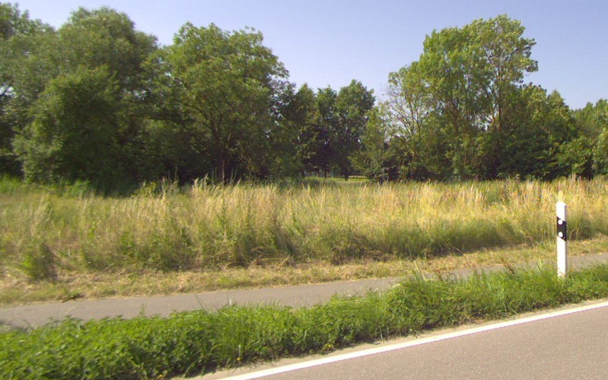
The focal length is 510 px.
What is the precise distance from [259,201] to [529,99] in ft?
135

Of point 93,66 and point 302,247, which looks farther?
point 93,66

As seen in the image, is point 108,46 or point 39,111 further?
point 108,46

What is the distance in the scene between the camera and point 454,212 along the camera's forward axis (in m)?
11.1

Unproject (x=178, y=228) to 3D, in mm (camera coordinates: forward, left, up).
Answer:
(9780, 2244, -671)

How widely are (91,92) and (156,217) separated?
2490cm

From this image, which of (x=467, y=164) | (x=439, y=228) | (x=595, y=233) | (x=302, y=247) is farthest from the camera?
(x=467, y=164)

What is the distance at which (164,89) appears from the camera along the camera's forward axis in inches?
1443

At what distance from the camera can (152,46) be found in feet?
152

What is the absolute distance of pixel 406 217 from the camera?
35.5ft

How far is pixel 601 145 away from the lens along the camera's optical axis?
132ft

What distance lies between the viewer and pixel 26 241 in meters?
9.07

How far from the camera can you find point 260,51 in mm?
40496

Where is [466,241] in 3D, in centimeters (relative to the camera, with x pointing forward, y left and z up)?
(1079, -356, -108)

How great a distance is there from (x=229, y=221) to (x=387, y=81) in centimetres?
4207

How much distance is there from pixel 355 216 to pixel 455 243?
2.25 m

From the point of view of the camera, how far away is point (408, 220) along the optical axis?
10.8 metres

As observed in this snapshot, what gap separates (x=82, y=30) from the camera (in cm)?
3715

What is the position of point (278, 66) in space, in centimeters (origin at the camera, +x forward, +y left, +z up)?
(4684, 225, 1086)

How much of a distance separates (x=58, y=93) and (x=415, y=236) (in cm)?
2721

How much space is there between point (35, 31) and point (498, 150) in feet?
127

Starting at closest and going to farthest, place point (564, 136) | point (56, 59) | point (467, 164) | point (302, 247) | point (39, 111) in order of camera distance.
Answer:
point (302, 247) < point (39, 111) < point (56, 59) < point (564, 136) < point (467, 164)

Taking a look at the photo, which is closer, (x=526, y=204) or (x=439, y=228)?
(x=439, y=228)
